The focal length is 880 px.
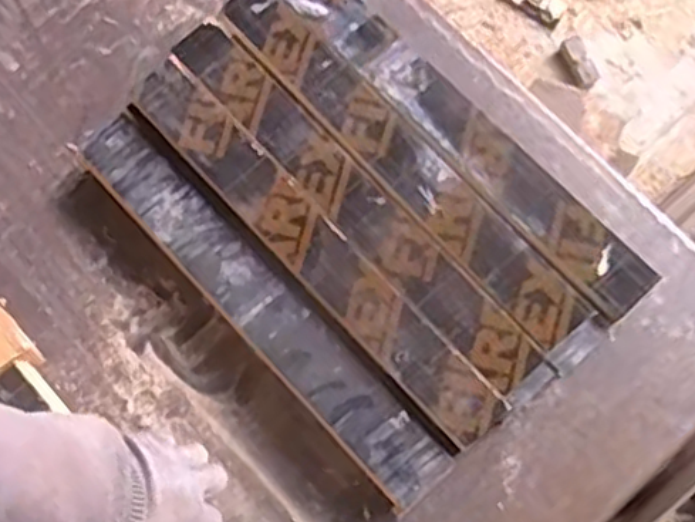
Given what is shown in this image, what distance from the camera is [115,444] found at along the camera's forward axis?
52.0 centimetres

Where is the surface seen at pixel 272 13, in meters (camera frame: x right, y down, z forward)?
(-0.064, -0.199, 0.725)

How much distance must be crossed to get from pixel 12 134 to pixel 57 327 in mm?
177

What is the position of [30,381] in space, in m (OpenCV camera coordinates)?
(-0.230, 0.087, 0.613)

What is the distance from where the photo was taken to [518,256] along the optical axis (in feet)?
2.183

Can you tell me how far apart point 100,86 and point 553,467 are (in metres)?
0.487

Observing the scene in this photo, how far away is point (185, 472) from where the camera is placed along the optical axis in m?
0.573

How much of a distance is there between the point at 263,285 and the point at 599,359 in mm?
265

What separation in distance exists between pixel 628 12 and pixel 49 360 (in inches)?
24.99

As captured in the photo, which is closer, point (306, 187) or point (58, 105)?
point (306, 187)

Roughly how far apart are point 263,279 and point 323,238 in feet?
0.179

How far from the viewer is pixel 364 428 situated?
2.087ft

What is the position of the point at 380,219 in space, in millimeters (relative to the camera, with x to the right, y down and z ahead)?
(22, -30, 673)

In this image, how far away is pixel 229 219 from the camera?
67.6cm

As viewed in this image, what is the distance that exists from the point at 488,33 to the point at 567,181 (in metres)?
0.213

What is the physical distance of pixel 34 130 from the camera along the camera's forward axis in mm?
739

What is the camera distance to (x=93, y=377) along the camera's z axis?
2.203 feet

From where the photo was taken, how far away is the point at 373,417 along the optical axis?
0.638 m

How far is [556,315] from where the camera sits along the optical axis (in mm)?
652
